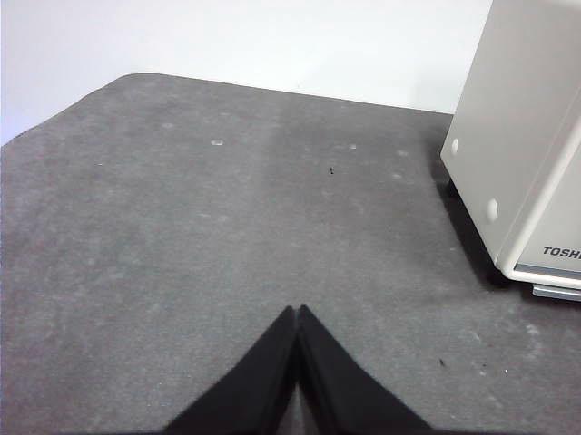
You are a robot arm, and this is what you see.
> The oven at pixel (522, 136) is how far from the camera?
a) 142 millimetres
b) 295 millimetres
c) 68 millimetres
b
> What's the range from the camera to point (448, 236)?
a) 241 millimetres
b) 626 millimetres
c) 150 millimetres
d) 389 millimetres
d
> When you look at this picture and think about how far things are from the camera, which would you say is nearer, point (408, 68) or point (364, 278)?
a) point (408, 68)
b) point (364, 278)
b
